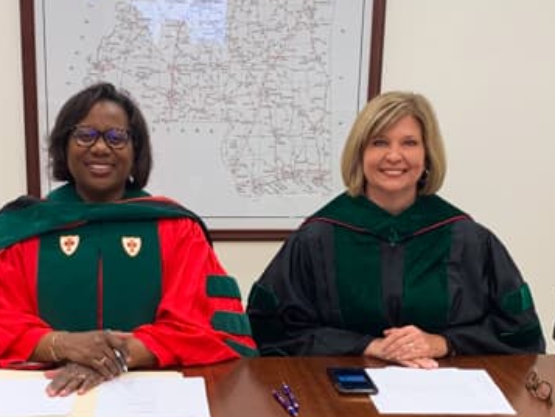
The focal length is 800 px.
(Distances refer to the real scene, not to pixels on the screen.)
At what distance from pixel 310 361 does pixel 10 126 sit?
5.67ft

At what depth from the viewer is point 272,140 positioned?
10.7 ft

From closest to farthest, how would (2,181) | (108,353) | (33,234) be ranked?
1. (108,353)
2. (33,234)
3. (2,181)

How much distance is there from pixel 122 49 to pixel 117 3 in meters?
0.16

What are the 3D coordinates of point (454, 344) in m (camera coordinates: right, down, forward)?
(0.49, 0.38, 2.21)

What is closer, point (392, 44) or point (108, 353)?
point (108, 353)

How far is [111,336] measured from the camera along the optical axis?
1.82 m

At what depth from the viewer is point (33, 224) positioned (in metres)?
2.14

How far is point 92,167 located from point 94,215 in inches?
5.5

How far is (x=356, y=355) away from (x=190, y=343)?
1.50ft

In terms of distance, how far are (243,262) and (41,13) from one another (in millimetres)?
1240

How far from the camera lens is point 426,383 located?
1825 millimetres

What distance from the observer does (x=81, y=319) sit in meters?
2.11

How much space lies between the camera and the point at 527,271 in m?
3.54

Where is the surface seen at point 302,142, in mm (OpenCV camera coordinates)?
(97, -260, 3276)

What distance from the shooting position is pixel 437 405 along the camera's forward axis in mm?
1675

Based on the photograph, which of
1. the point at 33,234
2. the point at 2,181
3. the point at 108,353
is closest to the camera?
the point at 108,353

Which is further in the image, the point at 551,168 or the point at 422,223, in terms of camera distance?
the point at 551,168

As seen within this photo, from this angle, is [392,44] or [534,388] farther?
[392,44]

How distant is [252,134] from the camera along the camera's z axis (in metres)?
3.24

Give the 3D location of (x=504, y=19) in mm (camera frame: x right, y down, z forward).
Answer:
(901, -741, 3340)

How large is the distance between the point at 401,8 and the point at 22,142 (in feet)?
5.17

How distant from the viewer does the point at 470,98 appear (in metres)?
3.36
